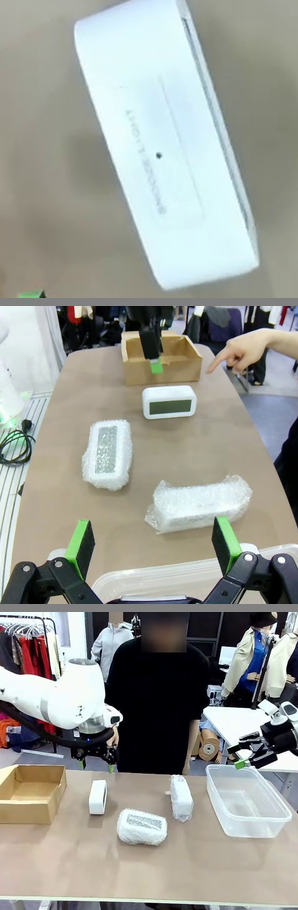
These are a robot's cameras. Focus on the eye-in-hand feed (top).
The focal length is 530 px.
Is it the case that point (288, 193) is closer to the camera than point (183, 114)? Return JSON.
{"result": false}

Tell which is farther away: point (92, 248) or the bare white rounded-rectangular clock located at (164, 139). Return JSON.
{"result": "point (92, 248)"}

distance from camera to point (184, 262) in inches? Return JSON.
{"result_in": 9.3}

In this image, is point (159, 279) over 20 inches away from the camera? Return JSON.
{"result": false}

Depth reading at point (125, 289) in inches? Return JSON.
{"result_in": 12.6}

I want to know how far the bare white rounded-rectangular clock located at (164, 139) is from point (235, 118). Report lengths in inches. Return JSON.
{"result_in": 3.2}

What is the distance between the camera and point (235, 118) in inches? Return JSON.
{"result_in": 11.5}

